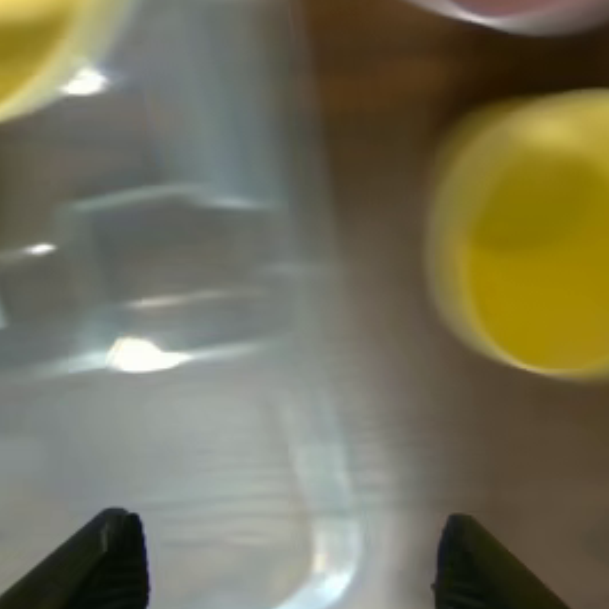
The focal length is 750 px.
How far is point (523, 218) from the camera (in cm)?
25.3
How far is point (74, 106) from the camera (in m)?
0.27
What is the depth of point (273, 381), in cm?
29.9
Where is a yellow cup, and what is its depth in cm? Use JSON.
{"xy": [591, 257], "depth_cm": 23.0}
